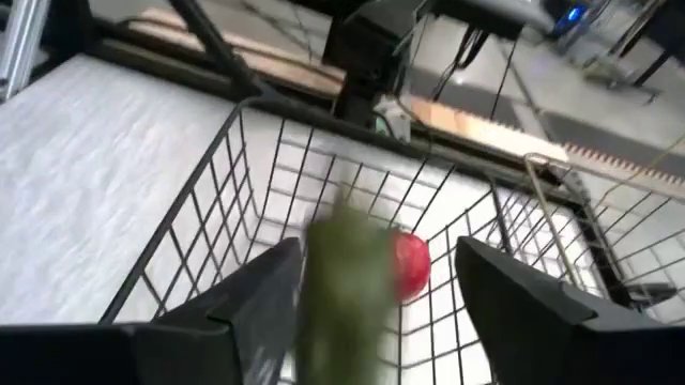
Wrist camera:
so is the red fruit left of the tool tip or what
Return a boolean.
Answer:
false
